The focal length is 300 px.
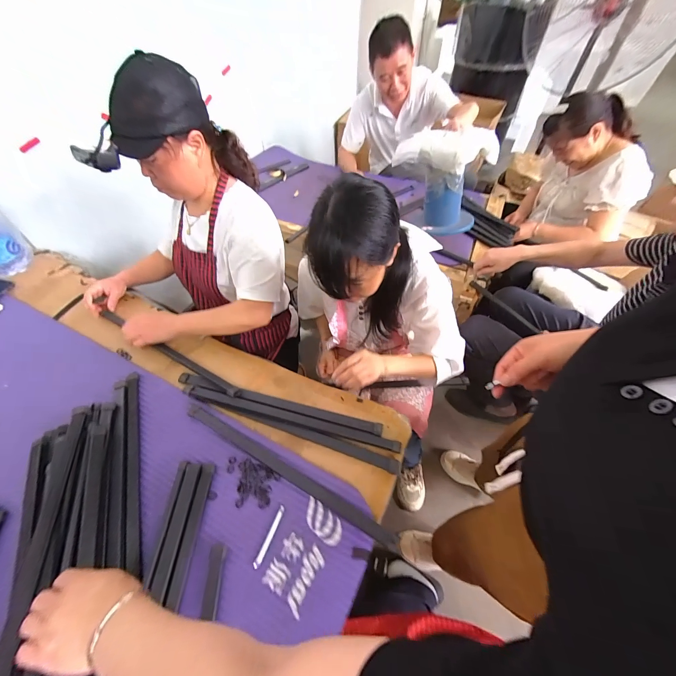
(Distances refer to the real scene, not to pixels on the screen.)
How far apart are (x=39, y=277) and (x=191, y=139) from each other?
656mm

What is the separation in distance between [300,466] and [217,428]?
0.183 m

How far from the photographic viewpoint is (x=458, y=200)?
1.037 metres

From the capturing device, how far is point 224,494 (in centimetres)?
52.0

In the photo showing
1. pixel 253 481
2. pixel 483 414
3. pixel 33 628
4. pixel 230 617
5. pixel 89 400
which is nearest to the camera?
pixel 33 628

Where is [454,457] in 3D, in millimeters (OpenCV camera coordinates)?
(451, 464, 1151)

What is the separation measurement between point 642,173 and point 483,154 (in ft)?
2.269

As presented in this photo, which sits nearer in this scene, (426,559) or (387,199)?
(387,199)

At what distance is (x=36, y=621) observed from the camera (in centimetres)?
29.4

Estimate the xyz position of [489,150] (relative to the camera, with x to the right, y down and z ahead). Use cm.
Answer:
(46.8, -58.1, 91.7)

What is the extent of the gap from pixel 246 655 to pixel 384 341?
66.1 cm

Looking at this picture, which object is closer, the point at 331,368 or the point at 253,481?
the point at 253,481

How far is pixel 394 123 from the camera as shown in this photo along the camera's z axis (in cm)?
147.0

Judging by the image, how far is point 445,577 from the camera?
903 millimetres

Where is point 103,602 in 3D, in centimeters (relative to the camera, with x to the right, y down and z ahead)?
(-23.4, 26.4, 29.6)

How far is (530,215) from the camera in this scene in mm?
1414

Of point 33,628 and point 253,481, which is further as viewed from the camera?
point 253,481

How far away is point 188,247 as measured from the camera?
2.652 ft

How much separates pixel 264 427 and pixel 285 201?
1166 millimetres

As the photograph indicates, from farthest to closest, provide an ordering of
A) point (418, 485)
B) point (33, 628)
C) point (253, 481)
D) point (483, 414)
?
point (483, 414), point (418, 485), point (253, 481), point (33, 628)

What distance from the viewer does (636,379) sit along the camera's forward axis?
8.17 inches

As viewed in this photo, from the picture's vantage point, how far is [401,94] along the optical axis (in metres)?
1.283

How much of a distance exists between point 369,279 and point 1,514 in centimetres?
75.5
